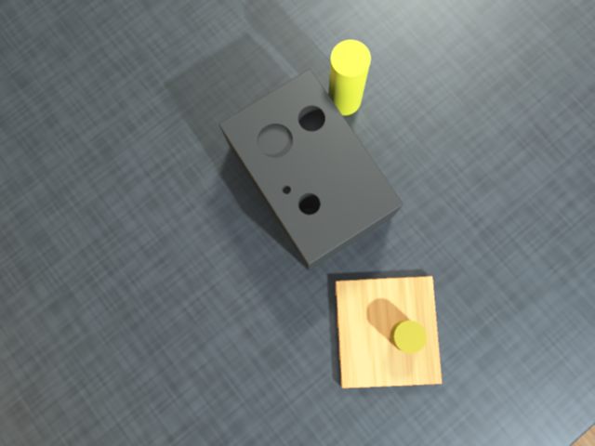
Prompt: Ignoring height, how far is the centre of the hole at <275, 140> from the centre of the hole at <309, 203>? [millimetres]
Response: 54

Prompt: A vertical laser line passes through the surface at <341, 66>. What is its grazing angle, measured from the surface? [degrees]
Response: 89

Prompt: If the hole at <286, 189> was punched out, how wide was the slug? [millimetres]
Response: 6

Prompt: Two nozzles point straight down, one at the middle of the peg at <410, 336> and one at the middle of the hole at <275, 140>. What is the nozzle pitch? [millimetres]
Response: 172

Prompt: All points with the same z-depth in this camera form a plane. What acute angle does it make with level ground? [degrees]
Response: 10

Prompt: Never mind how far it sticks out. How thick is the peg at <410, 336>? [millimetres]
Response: 24

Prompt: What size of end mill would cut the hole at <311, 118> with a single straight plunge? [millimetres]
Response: 20

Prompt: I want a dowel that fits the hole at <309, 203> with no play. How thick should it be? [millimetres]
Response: 16

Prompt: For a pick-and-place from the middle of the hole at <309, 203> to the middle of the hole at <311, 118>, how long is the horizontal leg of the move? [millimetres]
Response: 64

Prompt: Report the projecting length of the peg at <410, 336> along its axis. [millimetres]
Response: 21

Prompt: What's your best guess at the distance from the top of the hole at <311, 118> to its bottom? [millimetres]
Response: 17

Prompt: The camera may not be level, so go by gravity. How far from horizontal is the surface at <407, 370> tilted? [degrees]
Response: 0

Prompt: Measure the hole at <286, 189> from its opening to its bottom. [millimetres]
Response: 7

